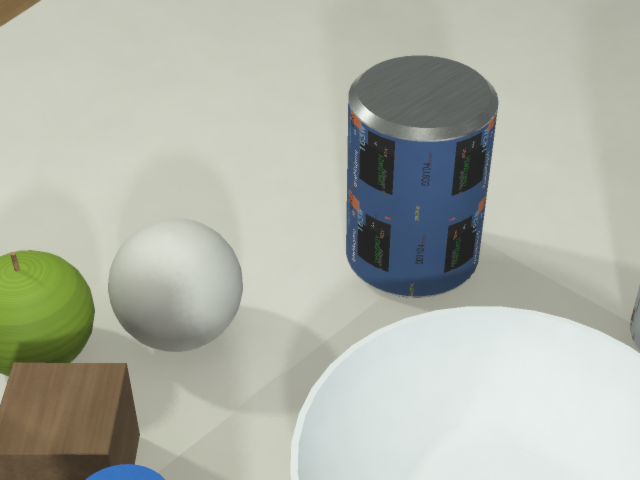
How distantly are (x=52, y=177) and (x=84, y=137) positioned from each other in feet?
0.146

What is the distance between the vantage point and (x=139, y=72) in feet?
2.414

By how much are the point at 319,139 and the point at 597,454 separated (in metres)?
0.289

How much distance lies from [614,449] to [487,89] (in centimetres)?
18.1

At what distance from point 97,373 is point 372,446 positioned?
4.98 inches

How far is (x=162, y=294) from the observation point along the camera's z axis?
0.486 metres

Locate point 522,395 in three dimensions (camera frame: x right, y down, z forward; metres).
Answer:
(0.096, 0.073, 0.490)

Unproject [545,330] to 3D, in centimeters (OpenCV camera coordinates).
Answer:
(10.6, 4.3, 49.0)

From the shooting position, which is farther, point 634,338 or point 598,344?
point 634,338

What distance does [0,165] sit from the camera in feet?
2.141

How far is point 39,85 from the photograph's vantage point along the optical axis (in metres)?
0.723

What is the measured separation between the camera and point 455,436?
1.580 feet

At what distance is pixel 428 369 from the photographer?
49.1cm

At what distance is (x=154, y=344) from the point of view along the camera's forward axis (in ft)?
1.653

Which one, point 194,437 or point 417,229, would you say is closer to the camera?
point 194,437

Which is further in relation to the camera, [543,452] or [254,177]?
[254,177]

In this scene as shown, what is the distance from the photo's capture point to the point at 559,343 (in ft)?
1.603
